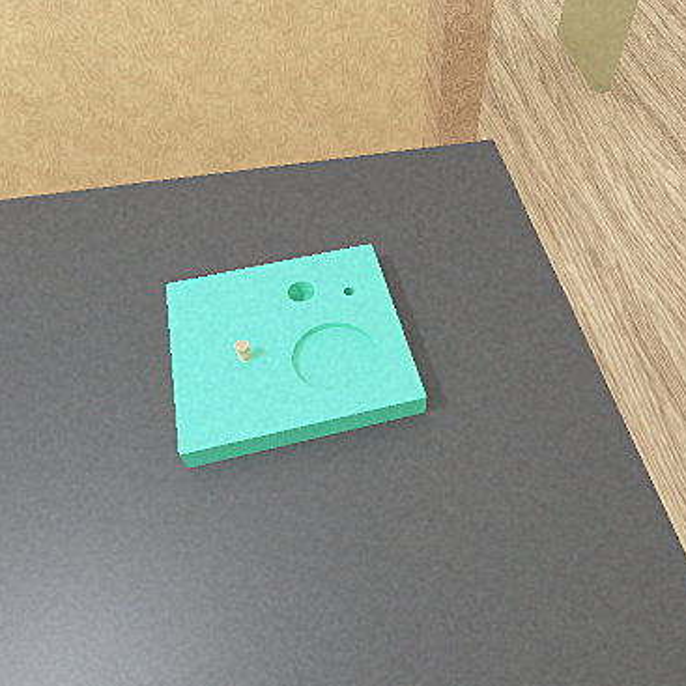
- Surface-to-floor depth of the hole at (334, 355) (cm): 0.5
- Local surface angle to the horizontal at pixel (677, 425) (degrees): 0
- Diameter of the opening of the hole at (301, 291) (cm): 1.9
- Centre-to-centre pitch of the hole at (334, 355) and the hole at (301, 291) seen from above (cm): 5.9
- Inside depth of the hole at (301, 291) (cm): 1.3
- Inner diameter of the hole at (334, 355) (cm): 5.3
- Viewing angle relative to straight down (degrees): 38
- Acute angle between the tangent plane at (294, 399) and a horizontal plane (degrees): 0
